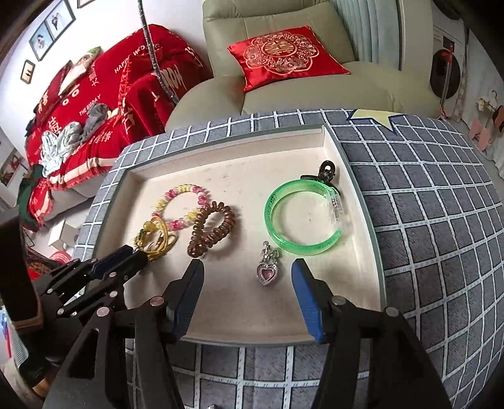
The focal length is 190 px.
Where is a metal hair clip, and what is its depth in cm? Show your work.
Position in the image: (266, 269)
Endpoints: (264, 285), (272, 249)
Size in pixels = sqrt((272 - 264)^2 + (285 - 249)^2) = 37 px
Physical size: about 3.1 cm
Depth = focal length * physical size / size in pixels = 190 * 3.1 / 37 = 15.9 cm
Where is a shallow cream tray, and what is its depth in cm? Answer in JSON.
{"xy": [240, 170], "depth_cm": 22.9}
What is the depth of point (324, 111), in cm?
26.6
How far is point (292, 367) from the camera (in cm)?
11.4
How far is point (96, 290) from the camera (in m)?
0.109
